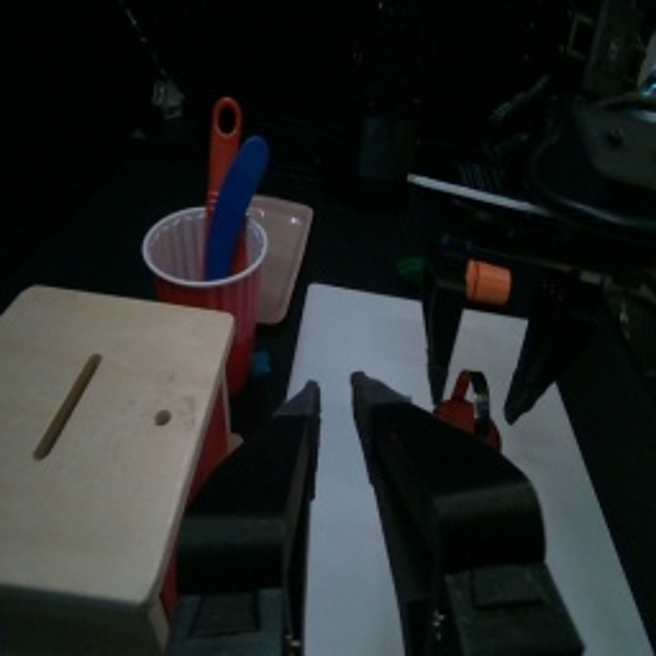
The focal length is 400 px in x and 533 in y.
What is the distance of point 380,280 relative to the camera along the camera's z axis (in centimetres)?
49.7

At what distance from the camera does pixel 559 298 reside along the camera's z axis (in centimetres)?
25.4

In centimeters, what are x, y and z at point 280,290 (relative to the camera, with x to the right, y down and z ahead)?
(-5.7, -3.7, 45.9)

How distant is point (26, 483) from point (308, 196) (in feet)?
1.602

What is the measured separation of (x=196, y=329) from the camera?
0.262m

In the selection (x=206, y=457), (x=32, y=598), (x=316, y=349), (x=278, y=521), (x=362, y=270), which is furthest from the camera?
(x=362, y=270)

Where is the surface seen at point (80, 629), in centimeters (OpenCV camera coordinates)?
(-10.9, 9.7, 17.3)

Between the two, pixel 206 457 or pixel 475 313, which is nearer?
pixel 206 457

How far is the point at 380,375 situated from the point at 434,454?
0.313 m

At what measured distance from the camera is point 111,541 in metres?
0.176

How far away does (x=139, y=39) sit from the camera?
686 millimetres

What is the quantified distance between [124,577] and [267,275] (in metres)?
0.336

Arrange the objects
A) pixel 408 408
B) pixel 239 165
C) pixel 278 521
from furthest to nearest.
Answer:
pixel 239 165 > pixel 408 408 > pixel 278 521

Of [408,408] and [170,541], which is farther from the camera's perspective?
[170,541]

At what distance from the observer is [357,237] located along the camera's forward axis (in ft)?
1.817

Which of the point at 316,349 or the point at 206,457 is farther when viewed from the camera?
the point at 316,349

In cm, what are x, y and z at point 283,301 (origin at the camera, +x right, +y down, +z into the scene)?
(-5.2, -2.7, 44.3)

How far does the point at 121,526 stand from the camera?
0.592 ft

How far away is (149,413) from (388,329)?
0.277 metres

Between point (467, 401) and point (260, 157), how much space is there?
0.224 meters

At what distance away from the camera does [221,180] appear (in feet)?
1.166

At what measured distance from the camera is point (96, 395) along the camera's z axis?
0.731 ft

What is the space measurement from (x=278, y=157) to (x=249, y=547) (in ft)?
2.197
